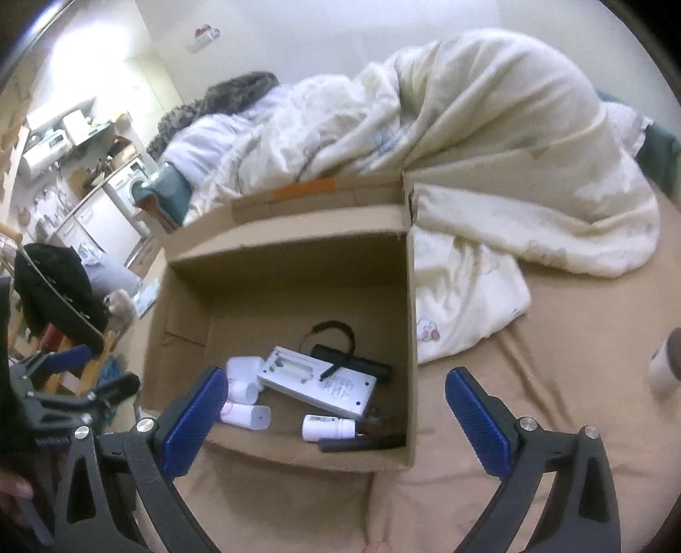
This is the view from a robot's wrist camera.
distance point (x=376, y=189) and the white bottle @ (x=328, y=428)
A rough figure will do.
~32 cm
the camera and the crumpled white duvet @ (x=490, y=141) more than 50 cm apart? (yes/no)
no
How much is the distance from the crumpled white duvet @ (x=490, y=141) to point (x=507, y=212)? A rough figure will do.
~11 cm
Quick one: depth of point (x=507, y=212)? A rough figure will do.
~29 cm
Quick one: depth of point (x=510, y=172)? A rough figure will do.
~28 cm
Tell me if the white bottle @ (x=328, y=428) is nearer to the camera than 40 cm. (yes/no)
yes
Point (x=356, y=192) — depth? A rough figure will do.
~37 cm
If you measured straight from point (x=356, y=192) to point (x=131, y=356) with a ruler, what would you get? A rough figure will do.
~153 cm
